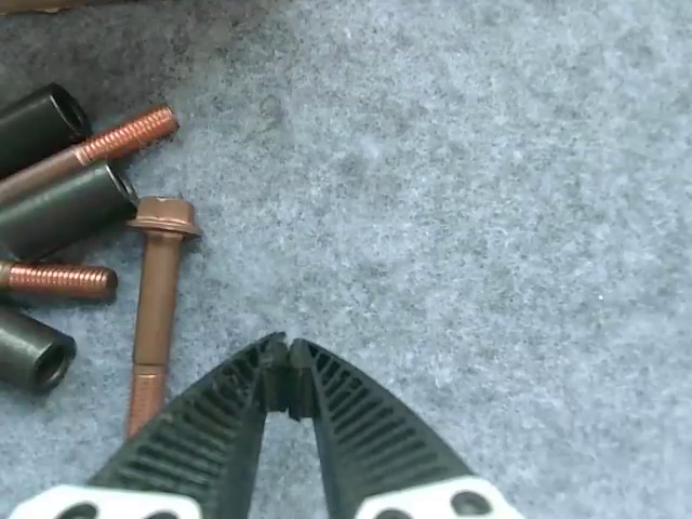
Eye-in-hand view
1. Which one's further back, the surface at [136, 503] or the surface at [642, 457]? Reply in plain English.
The surface at [642, 457] is deeper.
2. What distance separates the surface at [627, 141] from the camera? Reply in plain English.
The camera is 14.3 cm from the surface at [627, 141].
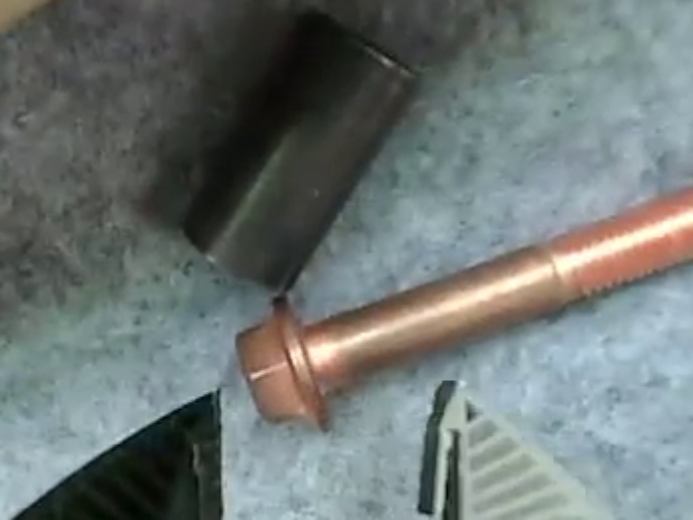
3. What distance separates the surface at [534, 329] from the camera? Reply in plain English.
The camera is 13.6 cm from the surface at [534, 329].
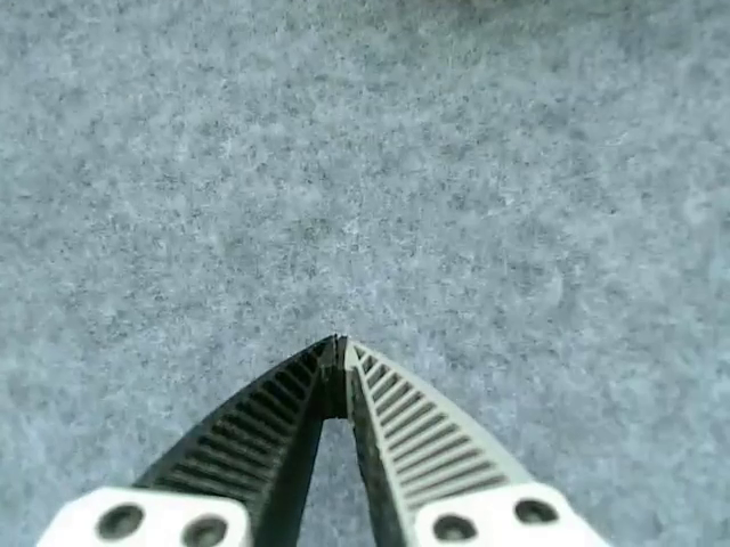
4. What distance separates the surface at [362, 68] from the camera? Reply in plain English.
The camera is 13.5 cm from the surface at [362, 68].
